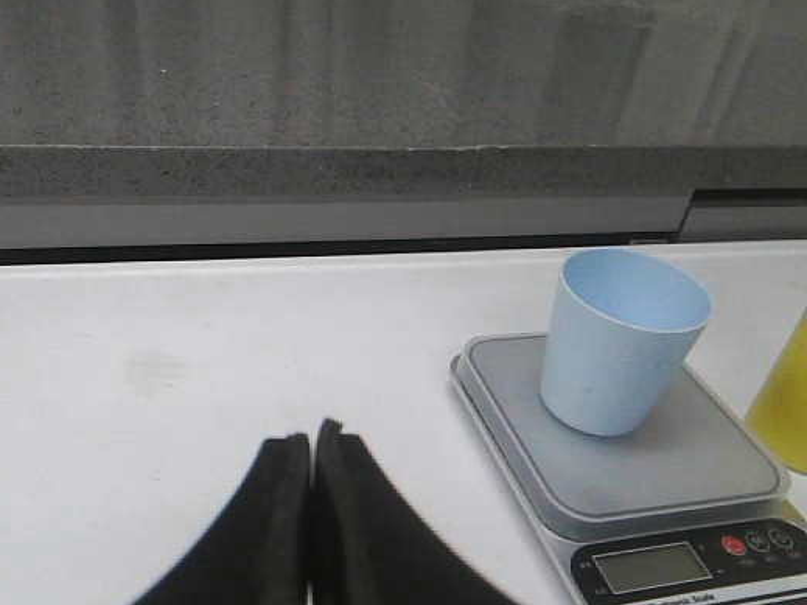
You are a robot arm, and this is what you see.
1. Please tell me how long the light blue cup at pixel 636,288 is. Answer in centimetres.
10.0
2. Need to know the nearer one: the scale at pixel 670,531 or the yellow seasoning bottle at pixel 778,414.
scale
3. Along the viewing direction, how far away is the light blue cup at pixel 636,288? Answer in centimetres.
41.4
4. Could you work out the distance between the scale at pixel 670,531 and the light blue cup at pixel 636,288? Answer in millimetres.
126
